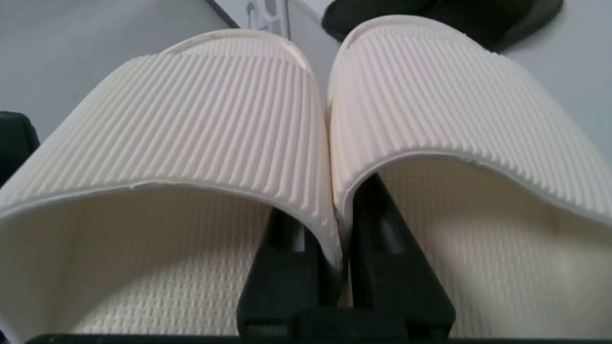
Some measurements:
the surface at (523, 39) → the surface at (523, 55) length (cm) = 1.5
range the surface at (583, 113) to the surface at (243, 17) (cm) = 72.1
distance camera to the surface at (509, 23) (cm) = 31.8
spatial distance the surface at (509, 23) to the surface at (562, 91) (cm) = 8.6
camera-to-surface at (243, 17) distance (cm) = 78.7
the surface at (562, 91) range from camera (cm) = 31.4
